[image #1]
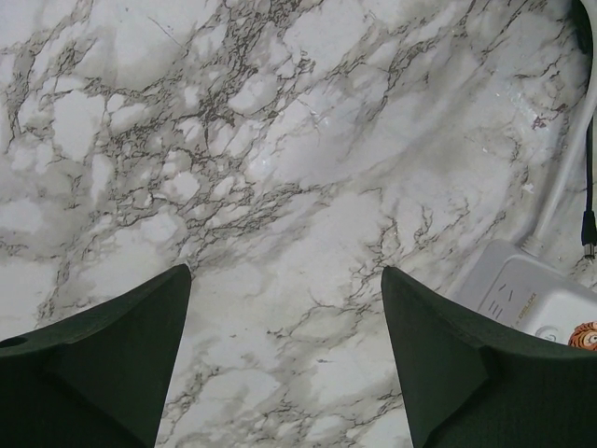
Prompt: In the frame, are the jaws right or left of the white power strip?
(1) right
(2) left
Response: (2)

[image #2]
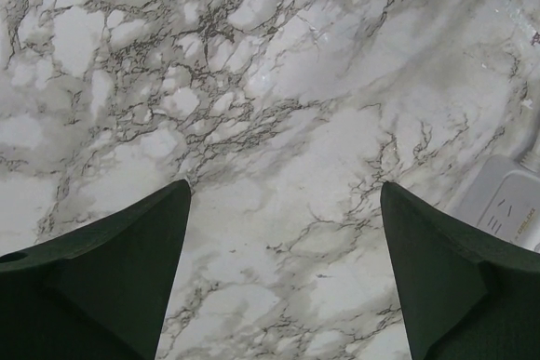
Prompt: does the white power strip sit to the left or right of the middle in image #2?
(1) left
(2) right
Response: (2)

